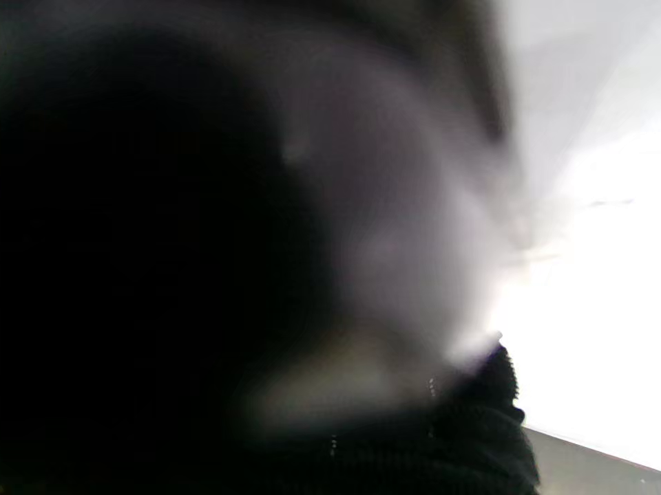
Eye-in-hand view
- Depth check: is the spot at pixel (620, 218) in front of the spot at pixel (597, 351) from the camera's point of view? Format: JSON
- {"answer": true}
- Compute the depth of the spot at pixel (545, 341) in camera coordinates. In centimetres, please. Format: JSON
- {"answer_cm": 17.8}
- How far back is the spot at pixel (547, 403) relative to the spot at pixel (541, 370), as seen by the camera? In centimetres, please. Format: JSON
- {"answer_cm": 8.0}
